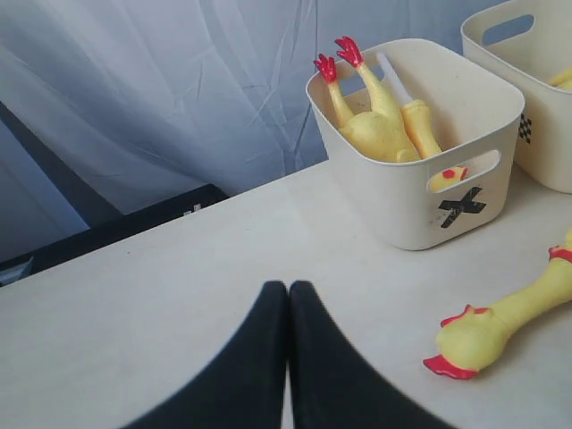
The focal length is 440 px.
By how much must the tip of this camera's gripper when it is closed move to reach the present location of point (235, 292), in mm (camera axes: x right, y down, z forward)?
(-64, 91, 431)

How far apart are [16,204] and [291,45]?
0.71 meters

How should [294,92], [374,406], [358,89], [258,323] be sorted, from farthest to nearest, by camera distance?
[294,92], [358,89], [258,323], [374,406]

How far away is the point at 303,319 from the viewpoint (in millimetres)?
94

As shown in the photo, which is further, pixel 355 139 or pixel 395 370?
pixel 355 139

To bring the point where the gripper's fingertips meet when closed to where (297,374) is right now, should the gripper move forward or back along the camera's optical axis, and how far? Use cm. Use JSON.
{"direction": "back", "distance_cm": 3.4}

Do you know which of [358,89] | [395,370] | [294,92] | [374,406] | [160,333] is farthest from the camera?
[294,92]

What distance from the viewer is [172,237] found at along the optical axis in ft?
2.17

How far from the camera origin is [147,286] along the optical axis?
23.55 inches

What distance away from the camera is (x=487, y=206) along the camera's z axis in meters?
0.50

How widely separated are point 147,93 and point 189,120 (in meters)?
0.09

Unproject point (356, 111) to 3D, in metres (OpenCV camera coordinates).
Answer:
(0.102, -0.121, 0.639)

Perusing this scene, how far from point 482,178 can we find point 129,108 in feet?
1.91

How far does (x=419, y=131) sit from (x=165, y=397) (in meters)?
0.42

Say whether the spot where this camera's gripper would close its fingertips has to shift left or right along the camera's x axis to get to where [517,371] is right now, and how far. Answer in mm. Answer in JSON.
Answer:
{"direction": "right", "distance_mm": 207}

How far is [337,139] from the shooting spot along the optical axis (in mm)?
513

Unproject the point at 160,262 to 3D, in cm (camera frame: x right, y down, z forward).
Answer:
(-17.7, 9.6, 62.6)

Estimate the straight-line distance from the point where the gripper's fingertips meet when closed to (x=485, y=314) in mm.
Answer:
351

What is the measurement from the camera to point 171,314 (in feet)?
1.81

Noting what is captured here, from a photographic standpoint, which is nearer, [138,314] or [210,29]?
[138,314]

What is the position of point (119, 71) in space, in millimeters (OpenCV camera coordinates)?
(-267, -198, 713)

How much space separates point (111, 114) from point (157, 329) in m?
0.42

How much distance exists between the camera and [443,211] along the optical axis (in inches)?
18.82

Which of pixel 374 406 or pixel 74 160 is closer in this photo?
pixel 374 406

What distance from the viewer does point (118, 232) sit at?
97.6 centimetres

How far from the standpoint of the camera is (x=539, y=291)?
0.40 m

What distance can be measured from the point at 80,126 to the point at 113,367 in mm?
462
